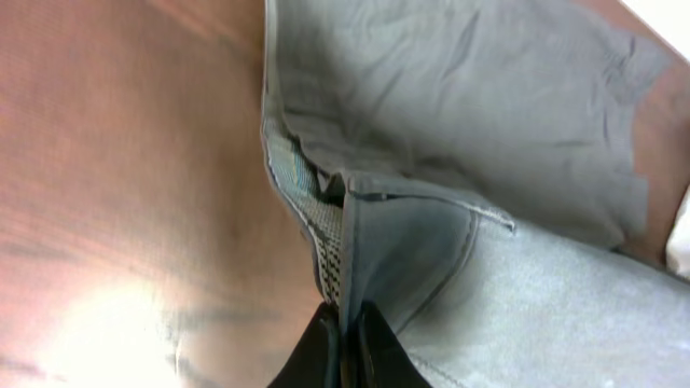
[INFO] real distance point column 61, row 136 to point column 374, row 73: 0.240 meters
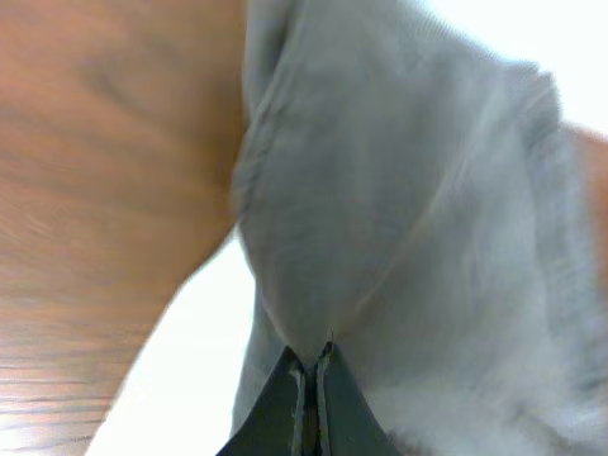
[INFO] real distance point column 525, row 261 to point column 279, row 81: 0.266 meters
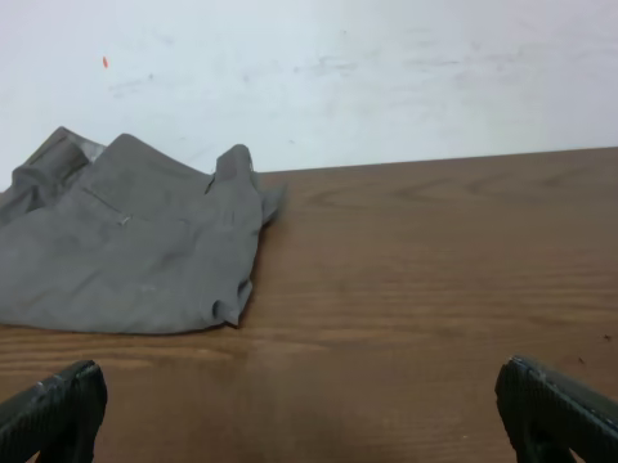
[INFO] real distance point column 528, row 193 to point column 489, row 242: 0.140 meters
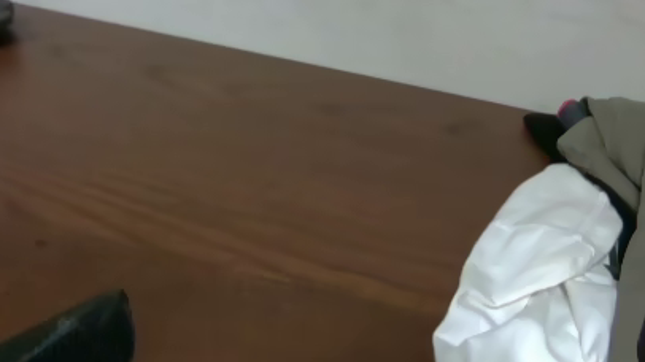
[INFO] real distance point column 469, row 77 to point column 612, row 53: 0.158 meters
